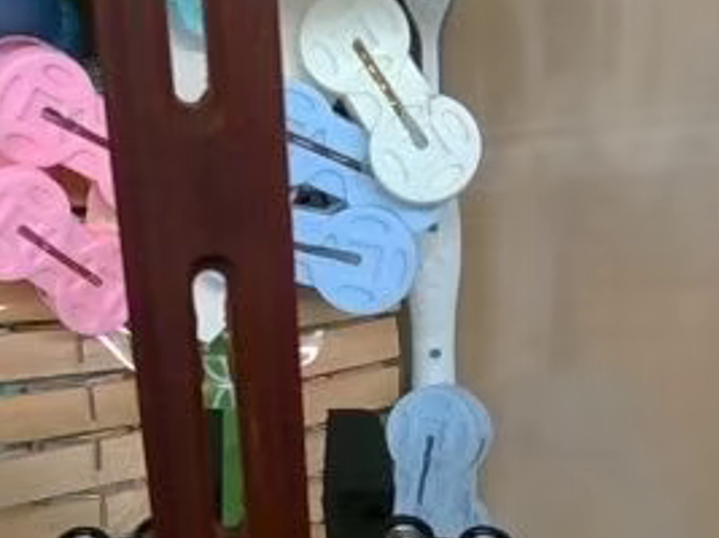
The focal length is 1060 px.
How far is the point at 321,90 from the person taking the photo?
238 mm

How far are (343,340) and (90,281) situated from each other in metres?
0.07

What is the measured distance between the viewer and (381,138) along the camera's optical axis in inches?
9.32

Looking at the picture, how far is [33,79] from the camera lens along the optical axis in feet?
0.70

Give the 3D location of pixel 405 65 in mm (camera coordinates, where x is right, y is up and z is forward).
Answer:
(9, 44, 239)

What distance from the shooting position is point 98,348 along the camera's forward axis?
0.803 feet

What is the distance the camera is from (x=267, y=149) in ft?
0.39

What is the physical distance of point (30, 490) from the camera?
0.805ft

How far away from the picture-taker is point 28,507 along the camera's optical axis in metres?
0.25

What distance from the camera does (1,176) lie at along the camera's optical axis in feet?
0.71

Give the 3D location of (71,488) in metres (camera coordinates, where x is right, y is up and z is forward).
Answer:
(-0.070, -0.053, 0.248)

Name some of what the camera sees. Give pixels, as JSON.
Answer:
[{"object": "handle", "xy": [184, 173]}]
